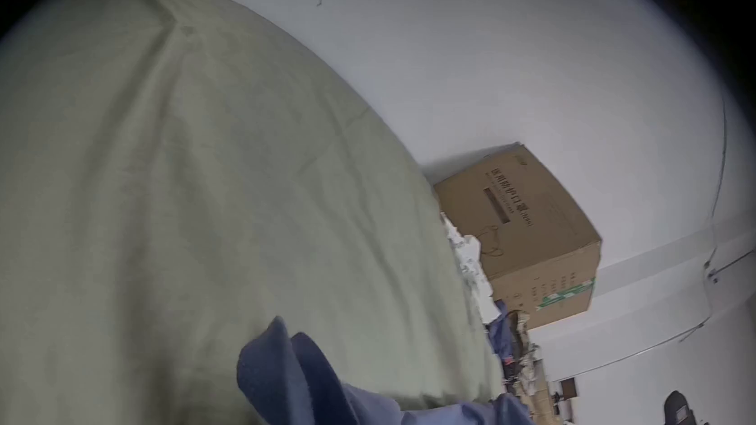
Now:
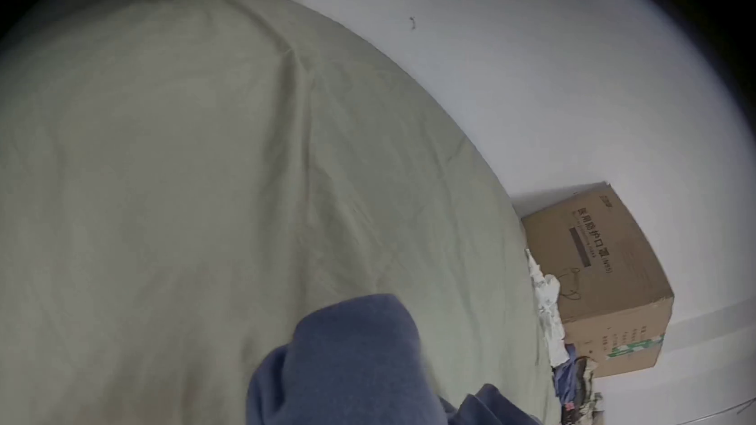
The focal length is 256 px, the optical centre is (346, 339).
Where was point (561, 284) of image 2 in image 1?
[481, 242]
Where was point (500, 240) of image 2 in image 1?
[412, 201]
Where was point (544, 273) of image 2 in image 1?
[462, 233]
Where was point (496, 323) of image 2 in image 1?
[420, 282]
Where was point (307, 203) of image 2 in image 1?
[155, 151]
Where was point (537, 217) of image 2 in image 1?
[450, 183]
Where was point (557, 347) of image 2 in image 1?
[486, 305]
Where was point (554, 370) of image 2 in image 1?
[487, 327]
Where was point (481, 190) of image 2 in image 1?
[388, 154]
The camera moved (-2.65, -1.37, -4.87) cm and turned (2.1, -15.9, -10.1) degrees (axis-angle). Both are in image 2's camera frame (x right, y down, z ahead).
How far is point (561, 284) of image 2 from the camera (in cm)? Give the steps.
Same point in image 1: (481, 242)
Lens distortion: too large to triangulate
Depth ≈ 66.6 cm
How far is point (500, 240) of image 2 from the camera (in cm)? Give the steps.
Same point in image 1: (412, 201)
Lens distortion: too large to triangulate
Depth ≈ 45.2 cm
